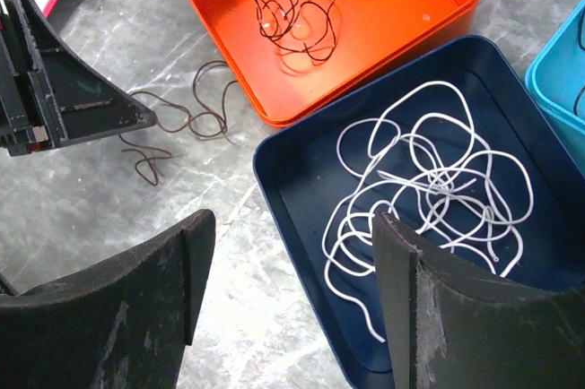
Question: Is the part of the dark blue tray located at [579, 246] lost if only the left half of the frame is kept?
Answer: Yes

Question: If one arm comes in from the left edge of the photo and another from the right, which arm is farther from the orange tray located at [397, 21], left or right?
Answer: Left

